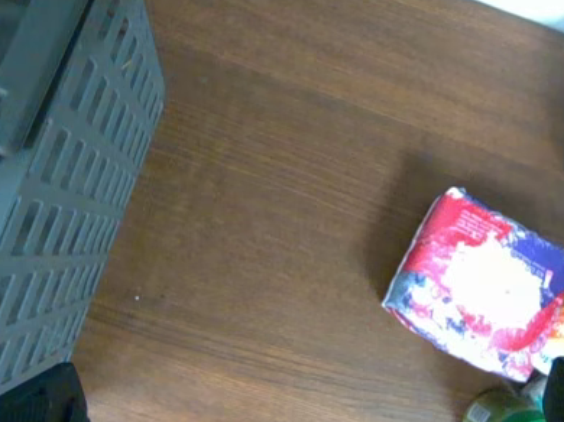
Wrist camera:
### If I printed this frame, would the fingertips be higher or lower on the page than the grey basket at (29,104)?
Lower.

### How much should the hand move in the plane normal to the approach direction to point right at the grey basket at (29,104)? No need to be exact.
10 cm to the left; 4 cm up.

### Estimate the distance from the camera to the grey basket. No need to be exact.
Approx. 17 cm.

